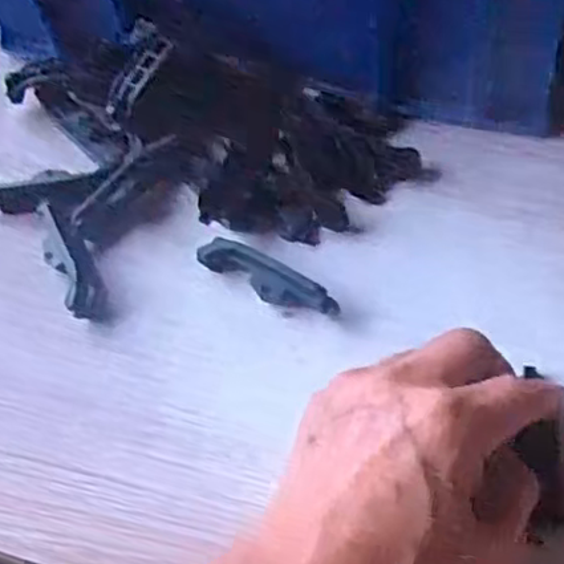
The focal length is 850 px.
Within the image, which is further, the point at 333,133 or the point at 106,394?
the point at 333,133

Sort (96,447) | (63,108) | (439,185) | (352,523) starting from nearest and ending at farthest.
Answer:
(352,523) < (96,447) < (439,185) < (63,108)

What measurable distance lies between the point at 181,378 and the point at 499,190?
187 mm

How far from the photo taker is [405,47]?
44.7 cm

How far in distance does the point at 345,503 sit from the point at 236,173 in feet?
0.689

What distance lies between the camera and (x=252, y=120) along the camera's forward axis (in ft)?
1.489

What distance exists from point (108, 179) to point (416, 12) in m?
0.179

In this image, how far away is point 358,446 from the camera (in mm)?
300

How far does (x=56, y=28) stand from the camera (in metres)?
0.482

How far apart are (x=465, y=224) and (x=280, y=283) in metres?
0.099

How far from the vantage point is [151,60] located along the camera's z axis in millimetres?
456

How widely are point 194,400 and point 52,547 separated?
0.090m

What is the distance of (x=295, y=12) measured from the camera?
1.482 ft

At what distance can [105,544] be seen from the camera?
1.216ft

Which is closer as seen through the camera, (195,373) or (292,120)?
(195,373)

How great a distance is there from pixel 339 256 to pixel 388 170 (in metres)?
0.058

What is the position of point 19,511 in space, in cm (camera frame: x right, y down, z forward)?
(-11.8, 10.3, 38.2)

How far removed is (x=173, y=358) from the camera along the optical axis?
1.337 ft

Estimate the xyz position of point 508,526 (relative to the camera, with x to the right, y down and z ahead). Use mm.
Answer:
(85, 91, 307)

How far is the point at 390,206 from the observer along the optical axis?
1.429 ft

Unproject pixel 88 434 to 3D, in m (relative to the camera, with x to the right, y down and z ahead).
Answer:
(-0.090, 0.071, 0.395)

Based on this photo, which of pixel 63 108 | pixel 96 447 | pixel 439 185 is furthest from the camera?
pixel 63 108

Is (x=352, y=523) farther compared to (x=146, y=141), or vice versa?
(x=146, y=141)
